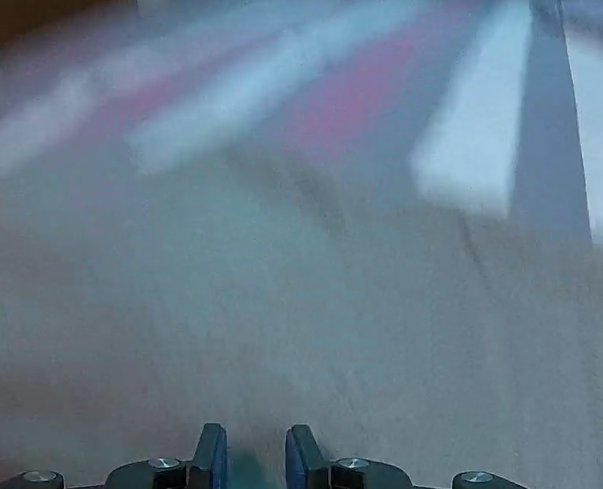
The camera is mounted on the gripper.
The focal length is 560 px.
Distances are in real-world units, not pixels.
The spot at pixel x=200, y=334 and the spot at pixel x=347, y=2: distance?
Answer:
approximately 36.5 inches
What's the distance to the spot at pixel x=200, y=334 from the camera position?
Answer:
approximately 7.1 inches
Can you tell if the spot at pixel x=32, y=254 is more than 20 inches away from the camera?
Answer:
nope
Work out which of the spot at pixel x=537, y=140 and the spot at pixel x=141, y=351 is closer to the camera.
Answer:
the spot at pixel x=141, y=351
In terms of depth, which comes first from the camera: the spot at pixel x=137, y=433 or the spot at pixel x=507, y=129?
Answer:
the spot at pixel x=137, y=433
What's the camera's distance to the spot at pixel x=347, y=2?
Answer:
approximately 38.0 inches
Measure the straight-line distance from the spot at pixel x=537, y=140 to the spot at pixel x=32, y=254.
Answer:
approximately 11.1 inches
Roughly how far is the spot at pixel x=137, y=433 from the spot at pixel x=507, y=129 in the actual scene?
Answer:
approximately 11.2 inches
